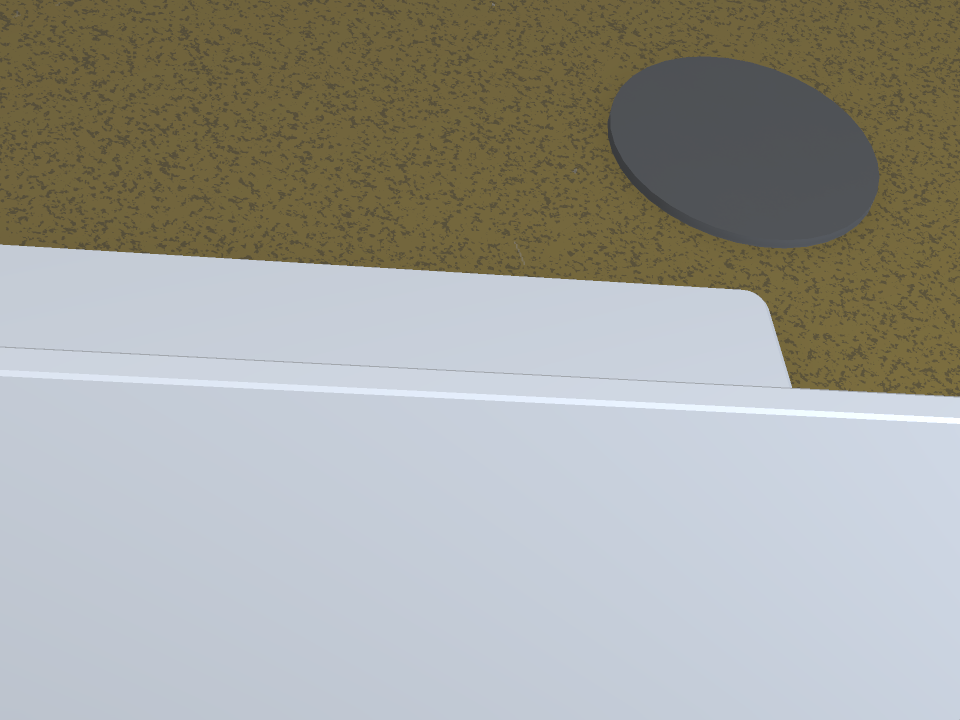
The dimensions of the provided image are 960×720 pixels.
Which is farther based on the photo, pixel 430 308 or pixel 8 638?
pixel 430 308

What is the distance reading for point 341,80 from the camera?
3.410ft

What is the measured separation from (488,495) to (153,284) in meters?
0.266

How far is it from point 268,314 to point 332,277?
0.099 ft

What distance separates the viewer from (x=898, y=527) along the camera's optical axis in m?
0.719

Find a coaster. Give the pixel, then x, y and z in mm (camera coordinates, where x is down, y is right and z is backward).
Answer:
(743,152), at (-77, 97, -1053)

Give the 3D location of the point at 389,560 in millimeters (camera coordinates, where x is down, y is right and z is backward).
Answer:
(50, -22, -708)

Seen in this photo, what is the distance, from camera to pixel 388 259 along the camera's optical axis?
38.40 inches

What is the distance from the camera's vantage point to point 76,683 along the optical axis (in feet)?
2.439

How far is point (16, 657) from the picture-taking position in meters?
0.729

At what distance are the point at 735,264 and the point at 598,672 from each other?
0.914ft

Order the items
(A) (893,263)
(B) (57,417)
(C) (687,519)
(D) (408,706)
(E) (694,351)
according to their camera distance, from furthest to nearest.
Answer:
(A) (893,263), (E) (694,351), (D) (408,706), (C) (687,519), (B) (57,417)

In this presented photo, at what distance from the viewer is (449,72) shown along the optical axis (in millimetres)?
1056

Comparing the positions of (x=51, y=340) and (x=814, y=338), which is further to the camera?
(x=814, y=338)

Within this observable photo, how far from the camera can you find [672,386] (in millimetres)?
667

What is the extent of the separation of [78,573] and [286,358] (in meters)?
0.224

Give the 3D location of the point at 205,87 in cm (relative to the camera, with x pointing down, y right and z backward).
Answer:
(-9.7, -9.8, -102.0)

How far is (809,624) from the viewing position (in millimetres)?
757
